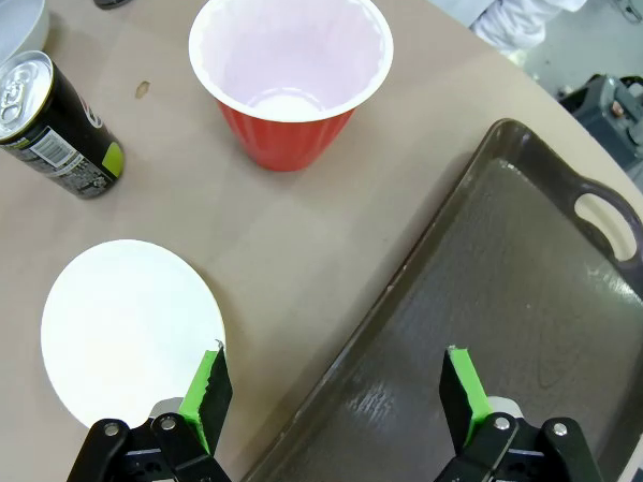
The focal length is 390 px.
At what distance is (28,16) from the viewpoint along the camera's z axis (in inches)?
10.00

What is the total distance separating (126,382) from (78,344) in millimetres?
35

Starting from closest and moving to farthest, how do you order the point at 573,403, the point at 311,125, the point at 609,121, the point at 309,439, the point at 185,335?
the point at 311,125, the point at 185,335, the point at 309,439, the point at 573,403, the point at 609,121

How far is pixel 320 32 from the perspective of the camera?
0.671ft

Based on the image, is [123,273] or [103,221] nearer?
[123,273]

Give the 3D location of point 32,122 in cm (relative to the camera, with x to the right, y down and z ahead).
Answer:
(-13.8, -5.7, 14.4)

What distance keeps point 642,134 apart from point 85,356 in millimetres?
1274

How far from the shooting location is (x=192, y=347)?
0.189m

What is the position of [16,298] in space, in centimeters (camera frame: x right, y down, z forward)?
(-22.9, 4.2, 22.6)

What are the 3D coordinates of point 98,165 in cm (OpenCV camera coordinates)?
(-14.2, -4.8, 21.6)

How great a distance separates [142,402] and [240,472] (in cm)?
9.1

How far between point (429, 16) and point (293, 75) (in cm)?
16.1

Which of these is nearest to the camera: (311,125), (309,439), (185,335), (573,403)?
(311,125)

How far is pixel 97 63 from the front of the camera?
26.6 centimetres

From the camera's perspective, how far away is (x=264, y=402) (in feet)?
0.766

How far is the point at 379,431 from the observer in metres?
0.235

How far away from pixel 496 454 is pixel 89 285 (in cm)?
20.5

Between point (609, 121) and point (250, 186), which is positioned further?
point (609, 121)

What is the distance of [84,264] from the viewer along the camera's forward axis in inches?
7.48

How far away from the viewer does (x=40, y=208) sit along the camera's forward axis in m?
0.241

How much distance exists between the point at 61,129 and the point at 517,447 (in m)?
0.235

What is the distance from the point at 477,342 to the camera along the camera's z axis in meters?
0.252

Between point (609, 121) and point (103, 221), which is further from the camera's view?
point (609, 121)
